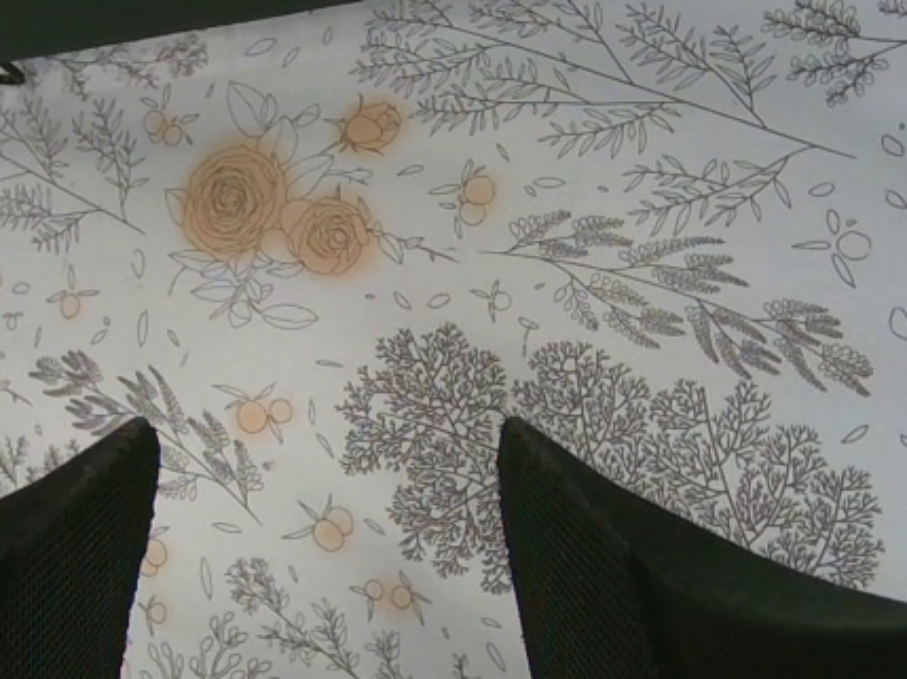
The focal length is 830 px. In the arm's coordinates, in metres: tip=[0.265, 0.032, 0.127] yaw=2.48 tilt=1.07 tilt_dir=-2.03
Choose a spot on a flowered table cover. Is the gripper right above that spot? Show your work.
Flowered table cover: at (662, 206)
Spot straight below the gripper: (461, 451)
Offset right in the image ≈ 0.062 m
Offset up in the image ≈ 0.071 m
Image right, in the arm's axes = (cos(yaw), sin(yaw)) = (cos(2.48), sin(2.48)) = (-0.789, 0.614)
Image up, in the arm's axes = (-sin(yaw), cos(yaw)) = (-0.614, -0.789)
Move = offset right * image right + offset up * image up = 0.062 * (-0.789, 0.614) + 0.071 * (-0.614, -0.789) = (-0.093, -0.018) m
Target = tip + move = (0.265, 0.032) + (-0.093, -0.018) = (0.172, 0.014) m
Distance to move = sqrt((-0.093)^2 + (-0.018)^2) = 0.095 m
Lined up (within 0.02 m)? 0.095 >= 0.02, so no
